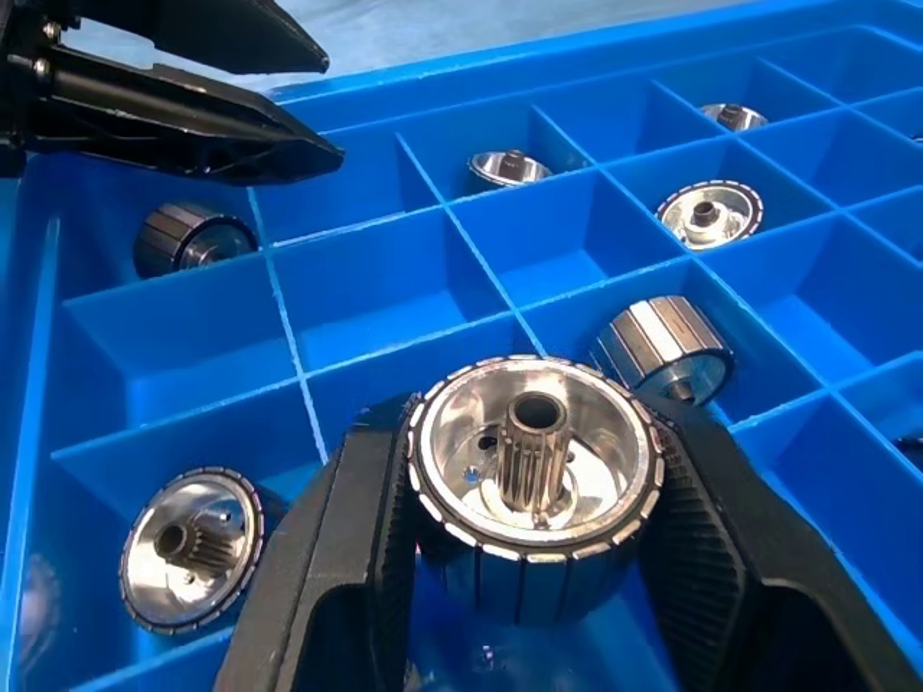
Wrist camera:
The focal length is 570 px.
Prompt: What distance separates the metal rollers from the camera? I need it in centimetres. Number only.
Response: 7.8

Prompt: Do you know how wide the metal rollers is? I need it in centimetres. Number only.
Response: 3.1

